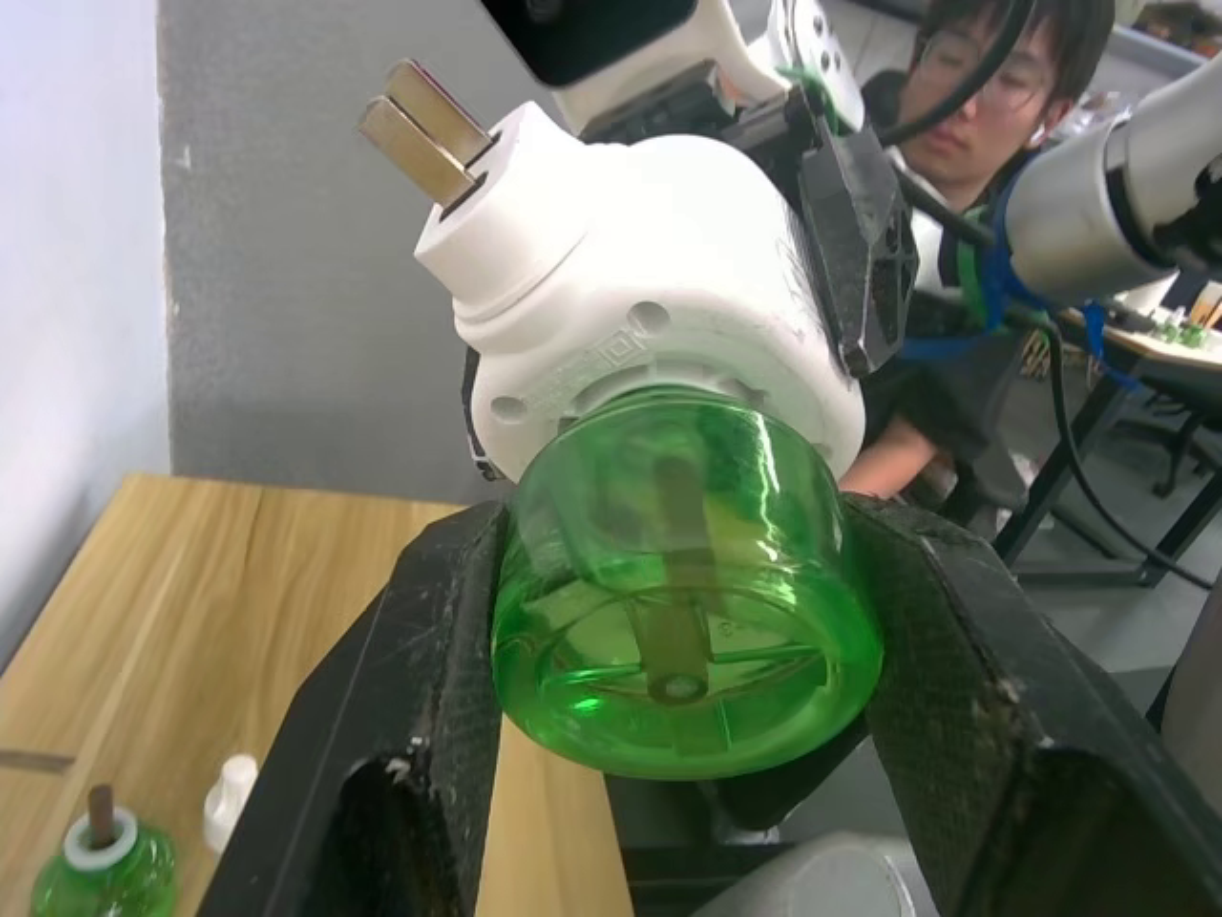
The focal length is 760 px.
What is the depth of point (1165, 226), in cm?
25.0
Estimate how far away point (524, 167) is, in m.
0.090
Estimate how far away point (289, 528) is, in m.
0.485
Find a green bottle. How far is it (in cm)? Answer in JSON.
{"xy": [684, 635], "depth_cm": 7.8}
